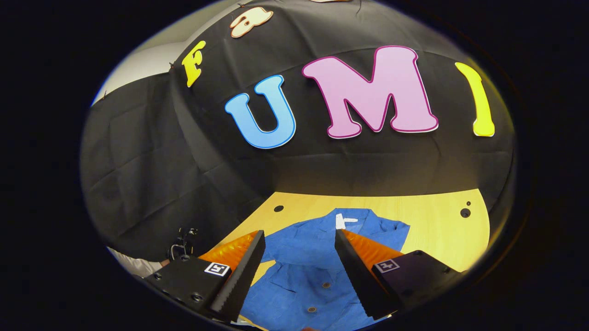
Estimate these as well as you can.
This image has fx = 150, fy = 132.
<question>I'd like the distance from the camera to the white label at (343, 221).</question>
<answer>0.518 meters.</answer>
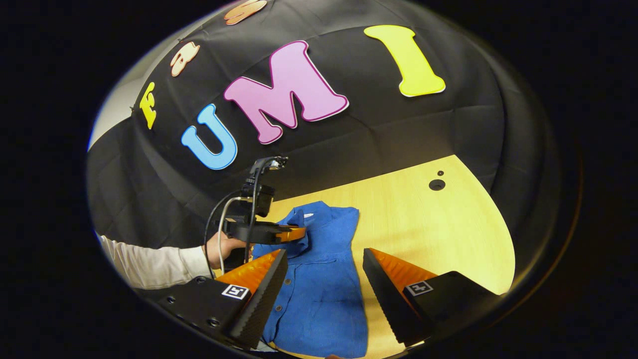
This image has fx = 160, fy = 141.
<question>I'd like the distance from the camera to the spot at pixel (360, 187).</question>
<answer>0.617 meters.</answer>
